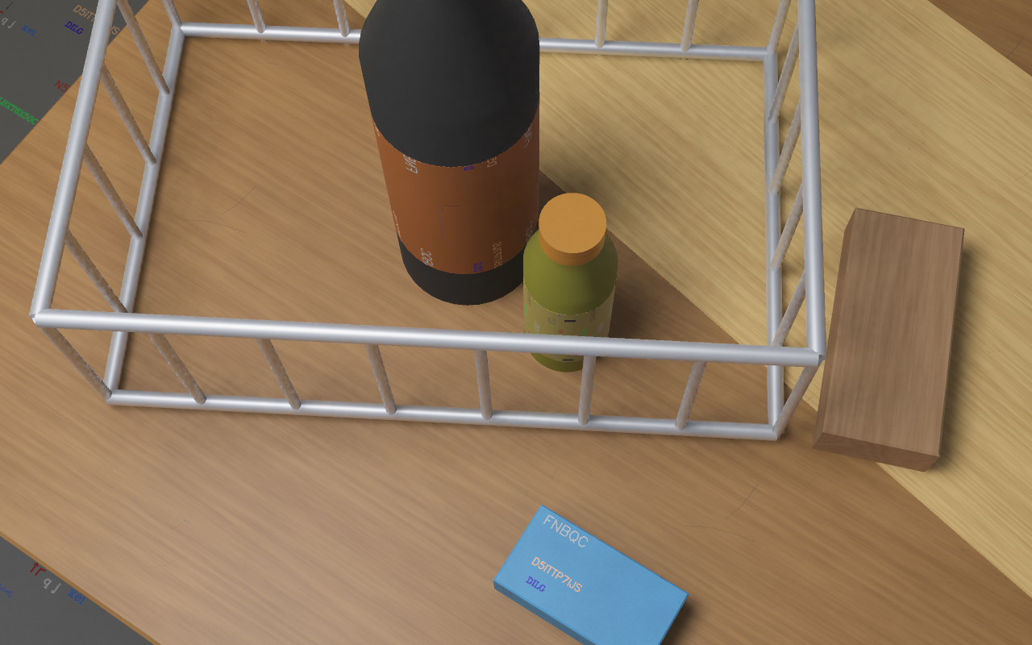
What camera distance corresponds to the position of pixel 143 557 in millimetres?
660

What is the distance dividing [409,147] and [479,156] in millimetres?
30

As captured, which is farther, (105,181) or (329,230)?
(329,230)

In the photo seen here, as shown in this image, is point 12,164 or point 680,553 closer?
point 680,553

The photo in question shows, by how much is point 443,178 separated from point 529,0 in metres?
0.245

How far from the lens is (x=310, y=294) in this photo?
2.345ft

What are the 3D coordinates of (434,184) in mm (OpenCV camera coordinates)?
(-36, -62, 588)

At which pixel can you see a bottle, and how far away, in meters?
(569,276), 0.599 meters

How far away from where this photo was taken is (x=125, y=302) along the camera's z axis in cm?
70.3

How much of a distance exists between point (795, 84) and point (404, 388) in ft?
0.942

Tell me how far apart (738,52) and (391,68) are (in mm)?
295

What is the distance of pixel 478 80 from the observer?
1.731ft

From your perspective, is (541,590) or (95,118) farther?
(95,118)

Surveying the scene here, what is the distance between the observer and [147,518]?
66.8 cm

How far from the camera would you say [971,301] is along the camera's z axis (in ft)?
2.320

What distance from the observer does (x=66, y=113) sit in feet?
2.497

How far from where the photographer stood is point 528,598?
62.8cm

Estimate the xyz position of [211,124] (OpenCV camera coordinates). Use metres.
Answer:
(-0.175, -0.113, 0.757)
